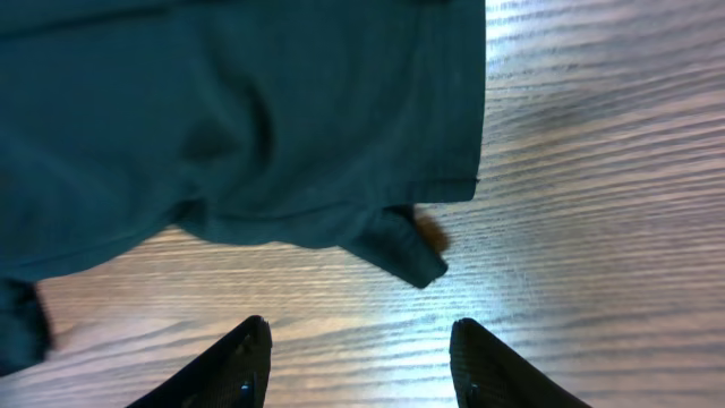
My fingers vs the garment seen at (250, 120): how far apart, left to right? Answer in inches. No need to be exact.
2 in left
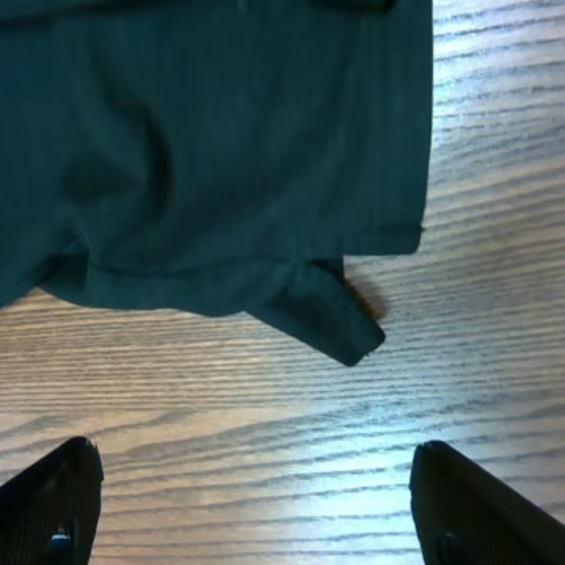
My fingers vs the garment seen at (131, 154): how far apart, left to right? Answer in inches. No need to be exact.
2 in left
